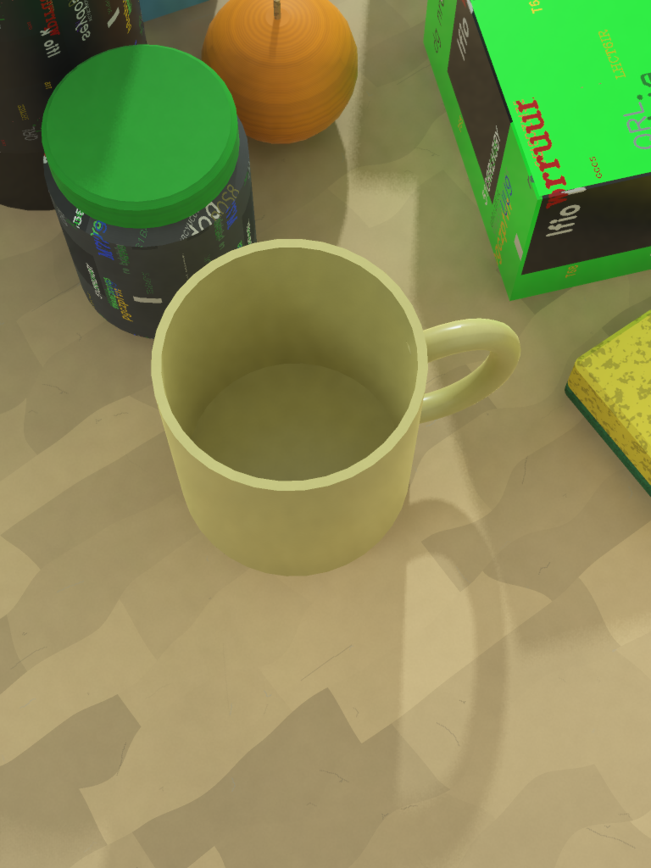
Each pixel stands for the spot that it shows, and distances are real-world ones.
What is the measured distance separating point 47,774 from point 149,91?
22.5cm

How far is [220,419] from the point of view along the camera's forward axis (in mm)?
498

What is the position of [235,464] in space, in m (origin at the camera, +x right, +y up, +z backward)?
(-0.032, -0.011, -0.491)

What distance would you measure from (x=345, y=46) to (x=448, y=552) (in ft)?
0.623

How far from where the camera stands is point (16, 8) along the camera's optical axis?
42.7 cm

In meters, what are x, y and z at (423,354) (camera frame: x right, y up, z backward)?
(0.029, 0.024, -0.412)

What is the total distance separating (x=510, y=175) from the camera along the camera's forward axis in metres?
0.477

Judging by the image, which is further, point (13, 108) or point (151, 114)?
point (13, 108)

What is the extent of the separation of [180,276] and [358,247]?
0.295 feet

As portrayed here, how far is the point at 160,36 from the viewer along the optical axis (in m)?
0.564

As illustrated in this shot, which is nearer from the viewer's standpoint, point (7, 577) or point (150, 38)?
point (7, 577)

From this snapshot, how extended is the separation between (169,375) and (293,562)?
80 millimetres

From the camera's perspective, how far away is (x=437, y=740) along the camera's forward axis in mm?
460

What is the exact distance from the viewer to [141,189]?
428 millimetres

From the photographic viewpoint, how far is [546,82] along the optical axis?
1.534ft

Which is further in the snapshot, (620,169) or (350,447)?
(350,447)

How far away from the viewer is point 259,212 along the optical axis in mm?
534
